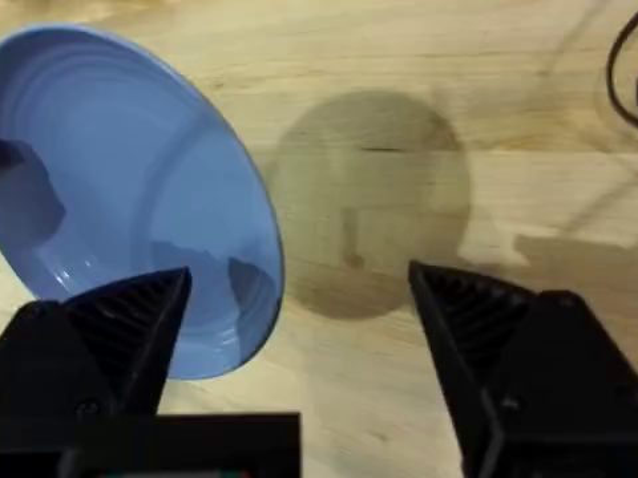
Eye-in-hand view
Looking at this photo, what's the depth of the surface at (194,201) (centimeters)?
approximately 21.2 cm
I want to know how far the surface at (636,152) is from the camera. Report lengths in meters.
approximately 0.280 m
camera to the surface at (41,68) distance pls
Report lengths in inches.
approximately 7.6 in
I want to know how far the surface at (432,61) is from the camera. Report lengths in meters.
approximately 0.337 m
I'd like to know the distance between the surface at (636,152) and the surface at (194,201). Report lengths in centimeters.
approximately 24.4 cm
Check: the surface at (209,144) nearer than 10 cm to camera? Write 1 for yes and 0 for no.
0
